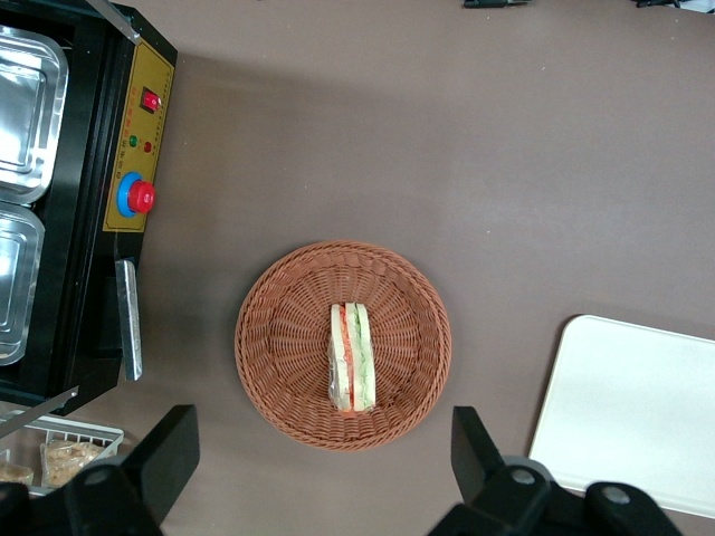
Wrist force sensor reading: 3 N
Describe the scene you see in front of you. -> A round woven basket holding a sandwich sits on a grey-brown surface. To the left is a black appliance with a yellow control panel and shiny metal trays, with a white basket of bagged items below it, and a white board or tray lies to the right. Parts of your black gripper show along the bottom edge.
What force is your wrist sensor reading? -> My wrist force sensor is reading 3 N.
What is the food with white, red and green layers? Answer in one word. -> Sandwich
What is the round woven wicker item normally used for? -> Holding or serving food
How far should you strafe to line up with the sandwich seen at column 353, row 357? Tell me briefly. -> About 0.5 cm to the right.
